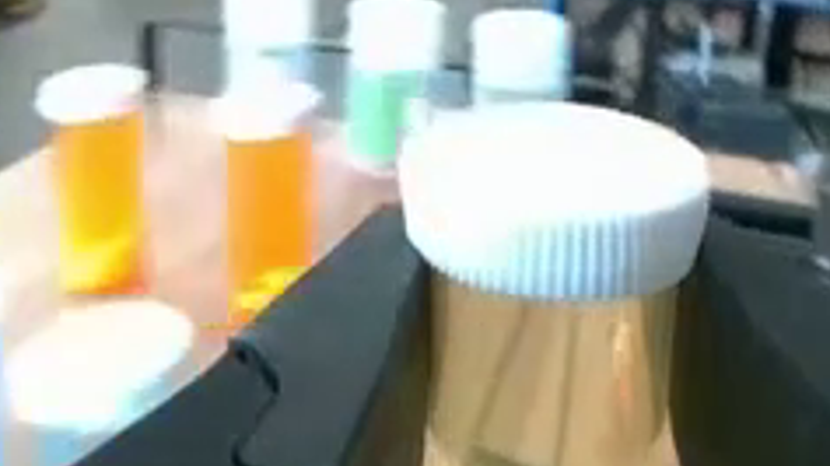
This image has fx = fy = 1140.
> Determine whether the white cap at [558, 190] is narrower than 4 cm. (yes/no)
Yes
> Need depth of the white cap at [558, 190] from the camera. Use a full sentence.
Along the camera's viewing axis, the white cap at [558, 190] is 9.0 cm out.
